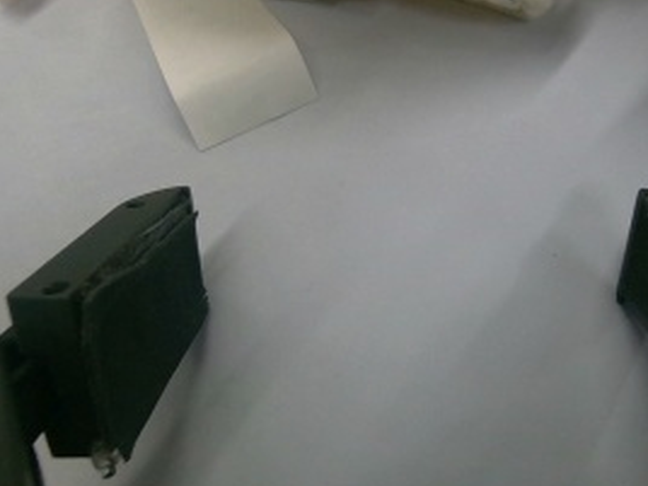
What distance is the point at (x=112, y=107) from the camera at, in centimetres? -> 15.6
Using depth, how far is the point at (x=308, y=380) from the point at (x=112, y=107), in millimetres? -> 98
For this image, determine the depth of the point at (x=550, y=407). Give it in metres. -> 0.107
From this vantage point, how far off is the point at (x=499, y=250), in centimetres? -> 12.3
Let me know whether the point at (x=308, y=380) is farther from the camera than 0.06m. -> yes
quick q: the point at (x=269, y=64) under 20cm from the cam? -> yes
